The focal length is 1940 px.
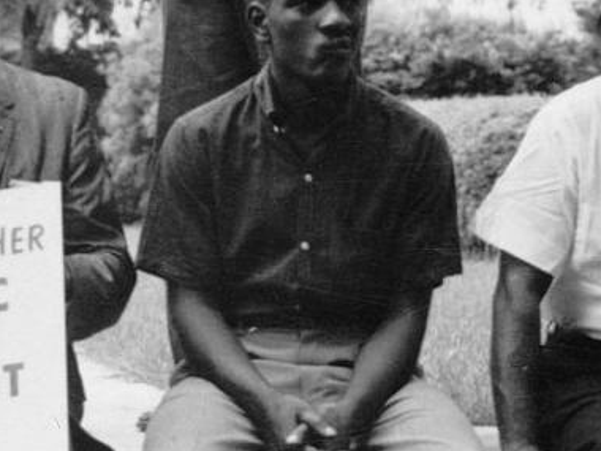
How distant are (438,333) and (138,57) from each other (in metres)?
1.30

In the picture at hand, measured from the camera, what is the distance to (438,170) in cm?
411

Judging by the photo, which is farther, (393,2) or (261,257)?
(393,2)

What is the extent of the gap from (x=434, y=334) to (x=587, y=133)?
1963mm

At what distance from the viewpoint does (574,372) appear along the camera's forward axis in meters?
4.13

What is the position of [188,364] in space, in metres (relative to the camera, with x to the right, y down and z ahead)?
(-0.23, 0.29, 4.04)

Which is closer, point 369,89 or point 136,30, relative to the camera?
point 369,89

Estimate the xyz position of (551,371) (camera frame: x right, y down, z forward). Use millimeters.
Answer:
(529, 308, 4168)

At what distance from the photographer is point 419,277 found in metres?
4.04

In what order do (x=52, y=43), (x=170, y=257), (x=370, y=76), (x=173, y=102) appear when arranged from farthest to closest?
(x=370, y=76) > (x=52, y=43) > (x=173, y=102) > (x=170, y=257)

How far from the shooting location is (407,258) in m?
4.06

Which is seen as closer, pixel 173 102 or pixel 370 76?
pixel 173 102

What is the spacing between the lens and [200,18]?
4.71 m

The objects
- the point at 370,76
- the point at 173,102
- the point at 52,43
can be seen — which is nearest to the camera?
the point at 173,102

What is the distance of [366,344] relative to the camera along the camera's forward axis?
4.03m

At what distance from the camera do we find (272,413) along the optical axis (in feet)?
12.5

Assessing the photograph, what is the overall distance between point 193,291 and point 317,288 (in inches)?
10.2

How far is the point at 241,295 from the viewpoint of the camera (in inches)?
162

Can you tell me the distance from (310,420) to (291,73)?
0.75m

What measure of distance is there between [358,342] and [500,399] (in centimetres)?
32

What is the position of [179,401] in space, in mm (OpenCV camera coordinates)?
(-245, 356, 3923)

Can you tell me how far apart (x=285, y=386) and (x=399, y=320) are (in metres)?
0.27

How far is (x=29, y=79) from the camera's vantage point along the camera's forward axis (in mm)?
4200
